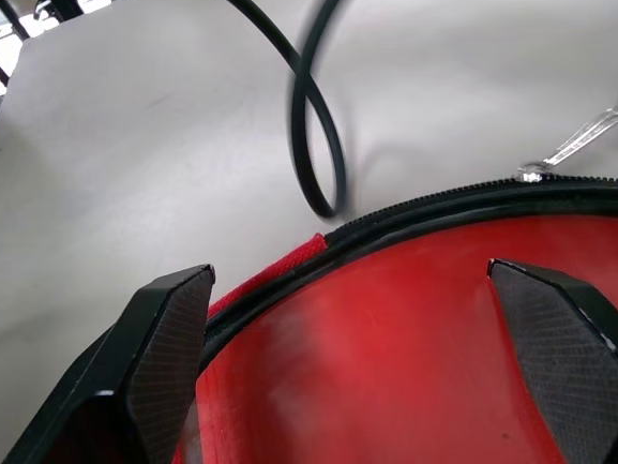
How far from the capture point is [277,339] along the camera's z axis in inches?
4.31

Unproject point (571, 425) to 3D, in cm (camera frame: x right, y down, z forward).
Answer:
(4.6, 3.4, 7.3)

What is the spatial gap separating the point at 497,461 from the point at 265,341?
59 millimetres

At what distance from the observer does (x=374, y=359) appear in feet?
0.33

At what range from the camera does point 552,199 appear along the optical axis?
4.82 inches

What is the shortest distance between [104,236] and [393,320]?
134 millimetres

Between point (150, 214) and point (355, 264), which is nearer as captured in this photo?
point (355, 264)

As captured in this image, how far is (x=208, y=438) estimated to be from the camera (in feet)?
0.32

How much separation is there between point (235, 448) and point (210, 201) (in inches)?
4.08

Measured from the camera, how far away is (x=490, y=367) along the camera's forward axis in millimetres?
96

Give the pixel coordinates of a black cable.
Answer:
[318,124]

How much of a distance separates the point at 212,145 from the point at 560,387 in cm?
17.1

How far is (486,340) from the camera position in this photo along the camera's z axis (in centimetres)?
10.0

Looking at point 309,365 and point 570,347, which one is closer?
point 570,347

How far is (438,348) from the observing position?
0.326 ft

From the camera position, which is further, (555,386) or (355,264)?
(355,264)

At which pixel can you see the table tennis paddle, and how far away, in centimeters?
(397,338), 10.2 centimeters

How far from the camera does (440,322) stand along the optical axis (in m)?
0.10

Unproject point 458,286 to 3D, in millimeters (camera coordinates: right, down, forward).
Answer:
(39, 14, 109)
